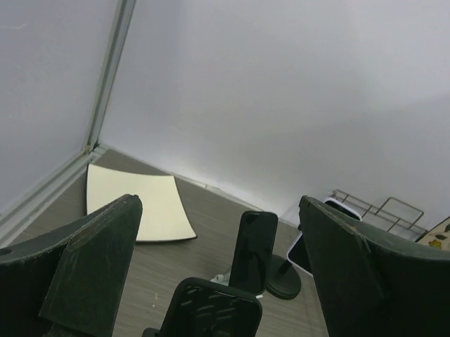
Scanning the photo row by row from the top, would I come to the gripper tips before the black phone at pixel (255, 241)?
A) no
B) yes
B
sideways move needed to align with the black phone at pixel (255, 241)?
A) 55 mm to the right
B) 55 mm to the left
A
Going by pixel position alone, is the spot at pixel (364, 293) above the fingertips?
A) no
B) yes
A
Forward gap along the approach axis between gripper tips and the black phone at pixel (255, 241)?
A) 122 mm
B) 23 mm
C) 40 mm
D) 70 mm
A
